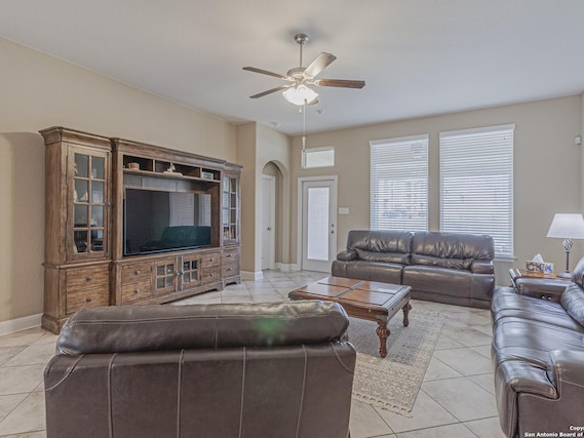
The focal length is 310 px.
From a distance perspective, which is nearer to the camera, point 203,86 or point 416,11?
point 416,11

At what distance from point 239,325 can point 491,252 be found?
4.75m

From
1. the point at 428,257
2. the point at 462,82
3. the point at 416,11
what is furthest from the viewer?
the point at 428,257

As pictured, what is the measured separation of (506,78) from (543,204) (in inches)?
79.5

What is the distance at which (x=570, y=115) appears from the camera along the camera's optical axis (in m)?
4.59

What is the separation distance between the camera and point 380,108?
513cm

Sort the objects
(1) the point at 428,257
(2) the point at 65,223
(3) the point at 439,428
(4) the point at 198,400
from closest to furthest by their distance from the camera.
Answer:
(4) the point at 198,400 < (3) the point at 439,428 < (2) the point at 65,223 < (1) the point at 428,257

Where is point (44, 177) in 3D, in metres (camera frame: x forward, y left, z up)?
(3.38, 2.71, 0.45)

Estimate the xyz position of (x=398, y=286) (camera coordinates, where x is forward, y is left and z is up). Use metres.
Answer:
(3.52, -1.18, -0.75)

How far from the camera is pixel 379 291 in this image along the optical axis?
3.27 m

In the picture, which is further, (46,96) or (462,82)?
(462,82)

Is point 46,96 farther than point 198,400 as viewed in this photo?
Yes

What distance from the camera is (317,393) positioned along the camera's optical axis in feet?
3.65

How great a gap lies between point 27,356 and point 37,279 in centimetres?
100

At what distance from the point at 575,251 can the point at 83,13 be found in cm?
654

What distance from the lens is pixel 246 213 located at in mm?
5980

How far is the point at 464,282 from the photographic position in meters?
4.30

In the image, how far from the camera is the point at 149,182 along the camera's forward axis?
171 inches

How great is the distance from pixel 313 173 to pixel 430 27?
401 cm

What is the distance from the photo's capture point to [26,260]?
10.8 ft

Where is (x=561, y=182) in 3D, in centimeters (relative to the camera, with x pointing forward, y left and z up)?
(465, -390, 53)

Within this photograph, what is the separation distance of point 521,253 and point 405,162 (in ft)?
7.57

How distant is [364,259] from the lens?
546 centimetres
